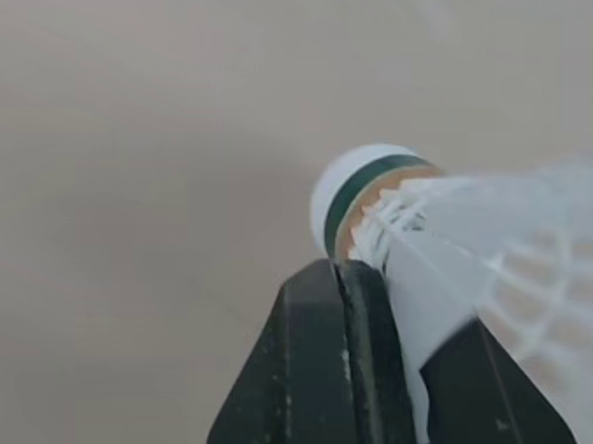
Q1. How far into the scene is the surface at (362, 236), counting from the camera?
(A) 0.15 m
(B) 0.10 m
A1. B

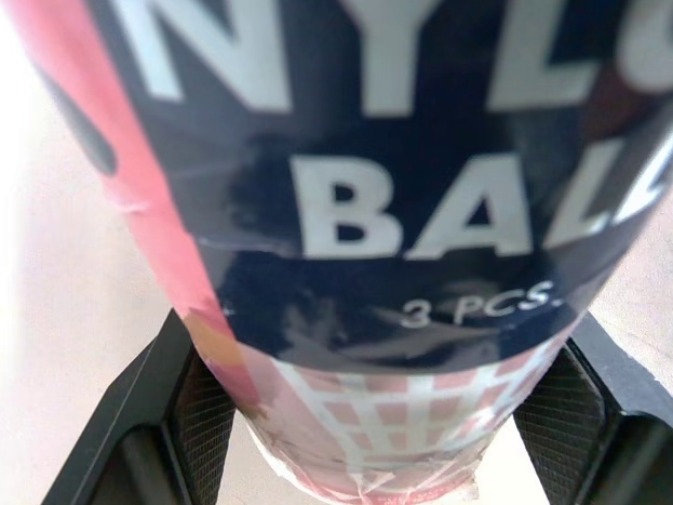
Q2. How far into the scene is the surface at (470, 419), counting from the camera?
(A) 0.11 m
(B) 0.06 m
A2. B

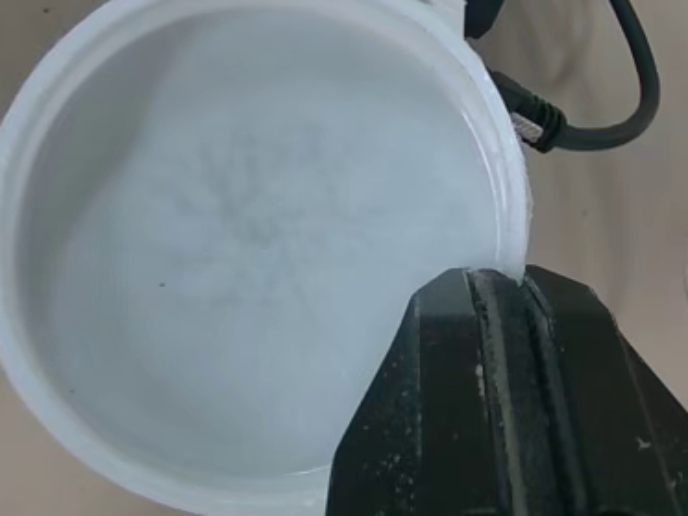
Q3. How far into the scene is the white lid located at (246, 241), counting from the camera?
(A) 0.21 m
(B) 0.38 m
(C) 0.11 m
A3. C

